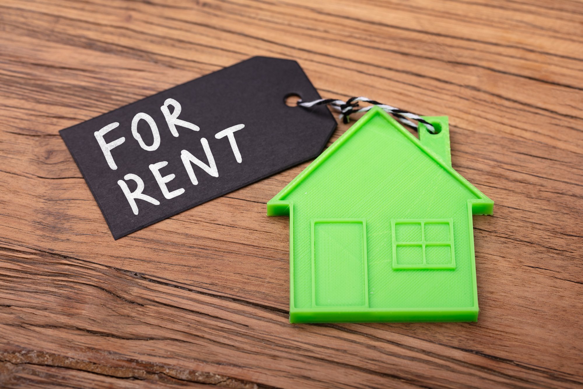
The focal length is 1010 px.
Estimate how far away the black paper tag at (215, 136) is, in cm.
24.2
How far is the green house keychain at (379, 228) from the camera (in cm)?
22.6
